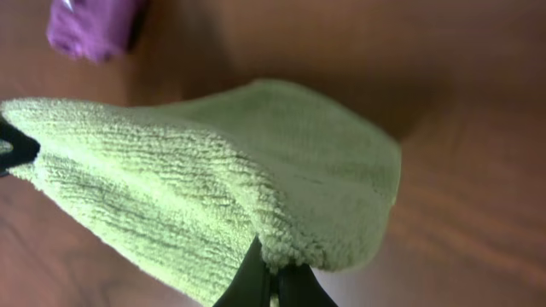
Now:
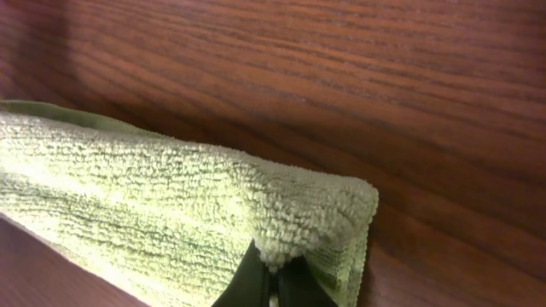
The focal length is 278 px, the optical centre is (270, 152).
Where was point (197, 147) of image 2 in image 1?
[242, 162]
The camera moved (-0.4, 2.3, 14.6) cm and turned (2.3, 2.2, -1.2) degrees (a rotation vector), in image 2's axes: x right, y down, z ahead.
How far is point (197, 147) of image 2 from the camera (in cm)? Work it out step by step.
In image 1: (242, 162)
Lens distortion: small
Corrected for the turn = (242, 162) rotated by (-2.3, -2.2, 1.2) degrees = (231, 173)
Shift in x = 231 - 197 = 34 px
Pixels from centre = 231 - 270 = -39 px
Depth = (focal length · move right - pixels from centre · move ahead) / shift = (278 · (-0.4) - (-39) · 14.6) / 34 = (-111.2 - (-569.4)) / 34 = 458.2 / 34 = 13.5 cm
